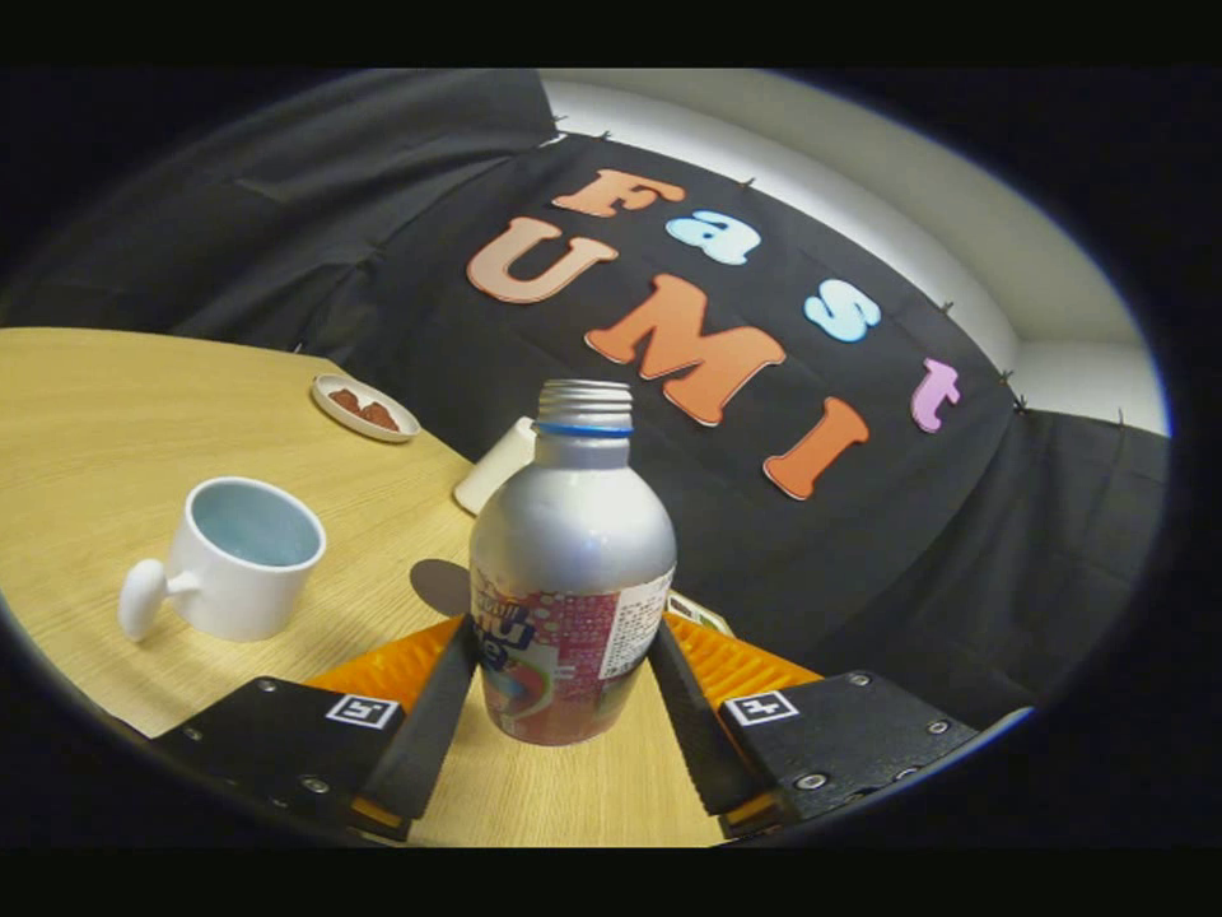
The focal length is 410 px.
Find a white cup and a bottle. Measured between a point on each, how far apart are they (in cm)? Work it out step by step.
White cup: at (248, 545), depth ~ 20.1 cm
Bottle: at (570, 533), depth ~ 10.8 cm
Difference across the image ~ 19.9 cm
Depth difference = 20.1 - 10.8 = 9.3 cm
Straight-line distance = sqrt(difference across the image**2 + depth difference**2) = sqrt(19.9**2 + 9.3**2) = 22.0 cm
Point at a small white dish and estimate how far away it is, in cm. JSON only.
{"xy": [321, 386], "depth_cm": 62.5}
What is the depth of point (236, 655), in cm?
14.6
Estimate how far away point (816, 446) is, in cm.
77.0
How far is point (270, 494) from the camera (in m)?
0.193
